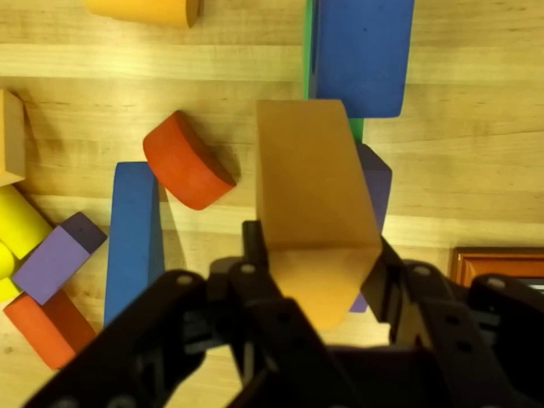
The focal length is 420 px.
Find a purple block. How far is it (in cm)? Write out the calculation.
Pixel: (55, 261)
Endpoints: (26, 291), (91, 222)
Apparent span = sqrt((91 - 26)^2 + (291 - 222)^2) = 95 px
Real span: about 8.4 cm
Depth = focal length * real span / apparent span = 420 * 8.4 / 95 = 37.1 cm
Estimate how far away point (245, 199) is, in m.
0.358
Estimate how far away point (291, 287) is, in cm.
15.5
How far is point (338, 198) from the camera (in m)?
0.148
